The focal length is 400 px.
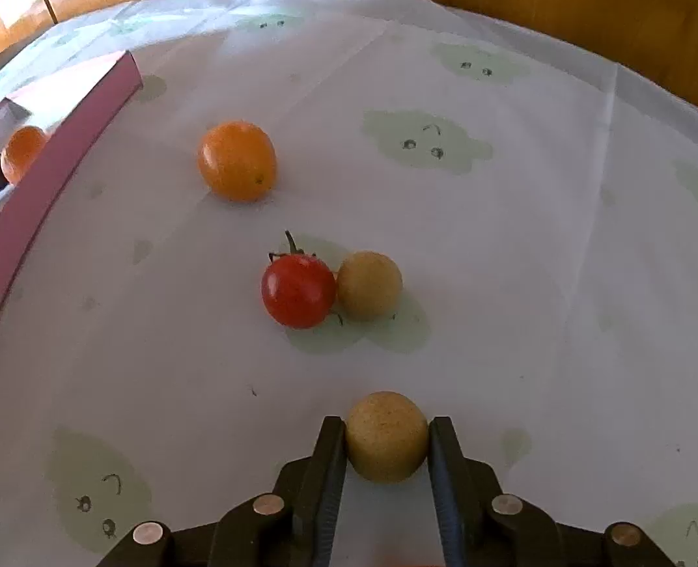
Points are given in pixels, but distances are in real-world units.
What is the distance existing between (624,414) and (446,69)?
215mm

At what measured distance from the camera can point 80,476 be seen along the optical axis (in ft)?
0.385

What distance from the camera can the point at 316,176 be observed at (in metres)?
0.179

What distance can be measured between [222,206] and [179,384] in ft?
0.266

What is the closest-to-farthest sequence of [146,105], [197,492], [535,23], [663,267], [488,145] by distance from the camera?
[197,492] < [663,267] < [488,145] < [146,105] < [535,23]

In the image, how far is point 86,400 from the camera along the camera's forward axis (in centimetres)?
13.3

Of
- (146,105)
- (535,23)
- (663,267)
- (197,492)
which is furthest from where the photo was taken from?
(535,23)

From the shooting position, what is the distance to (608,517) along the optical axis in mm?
99

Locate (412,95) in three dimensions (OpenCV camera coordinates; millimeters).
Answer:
(34, -107, 207)

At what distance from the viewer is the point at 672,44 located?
7.84 inches

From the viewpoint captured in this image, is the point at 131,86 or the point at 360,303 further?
the point at 131,86

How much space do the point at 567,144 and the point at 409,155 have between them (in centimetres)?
9.0

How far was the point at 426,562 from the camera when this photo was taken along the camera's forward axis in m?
0.101

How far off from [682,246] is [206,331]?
8.90 inches

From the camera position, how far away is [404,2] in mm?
276

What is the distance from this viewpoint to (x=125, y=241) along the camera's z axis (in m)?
0.169

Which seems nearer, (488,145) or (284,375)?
(284,375)

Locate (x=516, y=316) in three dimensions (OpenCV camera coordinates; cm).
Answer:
(6.2, 1.2, 14.0)

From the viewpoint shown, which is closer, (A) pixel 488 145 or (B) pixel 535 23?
(A) pixel 488 145

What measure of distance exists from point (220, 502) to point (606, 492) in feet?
0.440

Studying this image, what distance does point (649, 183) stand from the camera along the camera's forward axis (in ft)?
0.561

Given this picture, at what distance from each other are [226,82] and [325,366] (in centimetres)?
19.7

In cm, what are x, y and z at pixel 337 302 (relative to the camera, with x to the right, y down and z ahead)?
(-0.4, 0.7, 14.7)
